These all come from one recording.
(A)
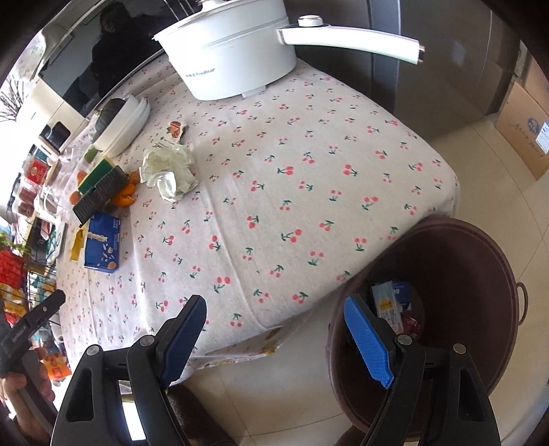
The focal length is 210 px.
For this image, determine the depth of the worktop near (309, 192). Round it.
The camera's distance to the worktop near (309, 192) comes out to 0.20 meters.
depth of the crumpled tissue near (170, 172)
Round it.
The image puts the crumpled tissue near (170, 172) at a depth of 0.20 meters.
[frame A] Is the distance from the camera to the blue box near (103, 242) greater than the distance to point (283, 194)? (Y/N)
Y
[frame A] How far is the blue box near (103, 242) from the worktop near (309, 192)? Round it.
The real-world distance between the blue box near (103, 242) and the worktop near (309, 192) is approximately 0.29 meters.
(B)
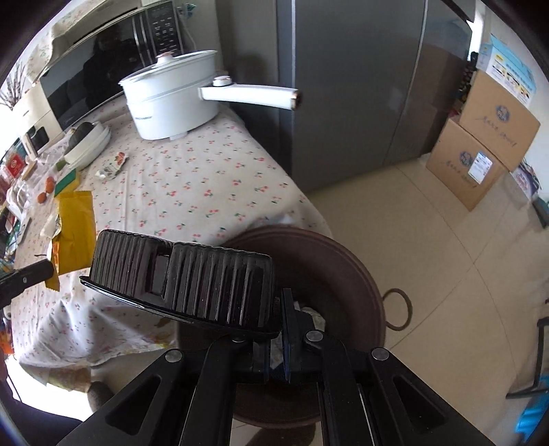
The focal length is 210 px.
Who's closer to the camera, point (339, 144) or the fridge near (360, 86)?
In this photo, of point (339, 144) and the fridge near (360, 86), the one closer to the camera is the fridge near (360, 86).
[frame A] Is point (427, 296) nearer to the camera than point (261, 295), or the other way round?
Of point (261, 295) and point (427, 296), the lower depth value goes to point (261, 295).
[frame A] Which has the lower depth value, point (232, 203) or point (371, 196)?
Measured from the camera, the closer of point (232, 203) and point (371, 196) is point (371, 196).
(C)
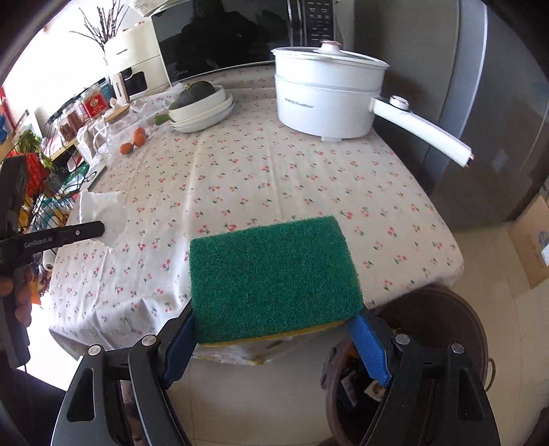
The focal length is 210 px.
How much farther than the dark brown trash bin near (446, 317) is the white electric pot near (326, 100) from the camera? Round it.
In this image, the white electric pot near (326, 100) is behind the dark brown trash bin near (446, 317) by roughly 0.06 meters.
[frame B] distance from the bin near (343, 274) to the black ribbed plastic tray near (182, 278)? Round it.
Measured in 3D, the distance from the bin near (343, 274) to the black ribbed plastic tray near (182, 278) is 0.25 meters.
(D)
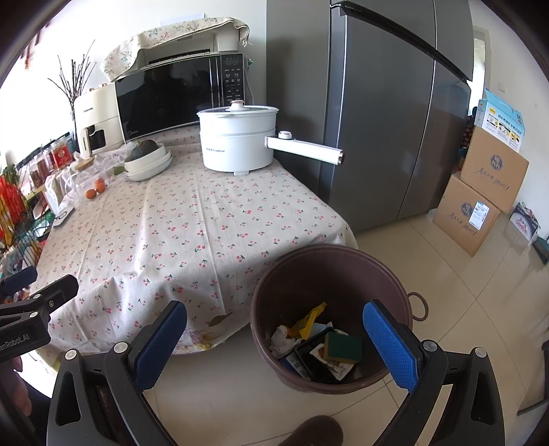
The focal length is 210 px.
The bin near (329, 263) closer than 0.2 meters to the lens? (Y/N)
N
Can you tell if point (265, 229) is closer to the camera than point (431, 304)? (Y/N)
Y
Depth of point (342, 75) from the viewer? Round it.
In camera coordinates, point (342, 75) has a depth of 0.38 meters.
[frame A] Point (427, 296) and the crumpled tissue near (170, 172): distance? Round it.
Point (427, 296) and the crumpled tissue near (170, 172) sit about 0.51 meters from each other.
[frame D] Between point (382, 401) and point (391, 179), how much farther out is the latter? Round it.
How much farther point (391, 179) is than point (382, 401) from the camera: 0.29 meters.
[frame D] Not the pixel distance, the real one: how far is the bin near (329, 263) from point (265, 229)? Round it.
The distance from the bin near (329, 263) to point (265, 229) is 0.14 meters.
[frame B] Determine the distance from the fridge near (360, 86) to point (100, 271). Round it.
The distance from the fridge near (360, 86) to point (100, 271) is 0.57 meters.
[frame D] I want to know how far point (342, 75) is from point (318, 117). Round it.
The distance separating point (342, 75) and point (318, 117) is roughly 0.16 meters.
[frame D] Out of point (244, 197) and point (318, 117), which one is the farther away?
Between point (244, 197) and point (318, 117), the one lying at greater depth is point (318, 117).
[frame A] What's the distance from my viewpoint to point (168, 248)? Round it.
The camera's distance to point (168, 248) comes out to 0.22 meters.
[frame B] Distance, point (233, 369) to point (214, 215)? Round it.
The straight-line distance between point (233, 369) and point (214, 215) is 0.22 meters.
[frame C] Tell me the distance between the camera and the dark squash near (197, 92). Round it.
Judging by eye, the dark squash near (197, 92) is 0.38 meters from the camera.
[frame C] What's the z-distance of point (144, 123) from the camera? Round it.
Point (144, 123) has a depth from the camera of 0.47 meters.
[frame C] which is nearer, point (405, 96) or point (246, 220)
Out of point (405, 96) and point (246, 220), closest to the camera is point (246, 220).
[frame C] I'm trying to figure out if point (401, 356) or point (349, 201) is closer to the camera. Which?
Of point (401, 356) and point (349, 201), the camera is closer to point (401, 356).
